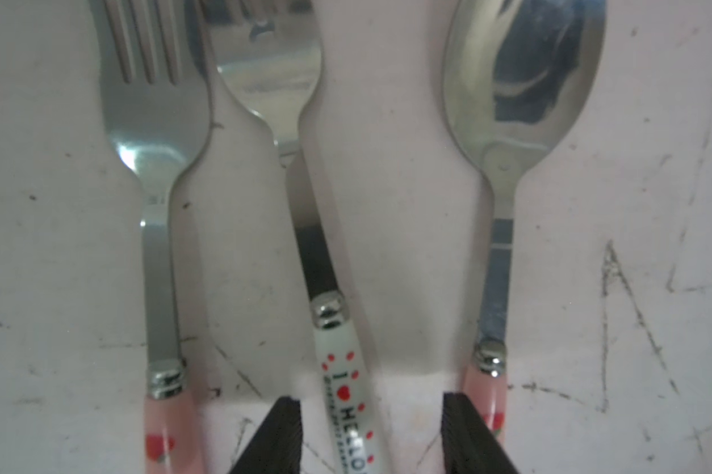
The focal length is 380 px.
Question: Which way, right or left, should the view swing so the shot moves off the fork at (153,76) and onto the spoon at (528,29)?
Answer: right

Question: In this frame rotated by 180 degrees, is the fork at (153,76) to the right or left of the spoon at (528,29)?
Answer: right

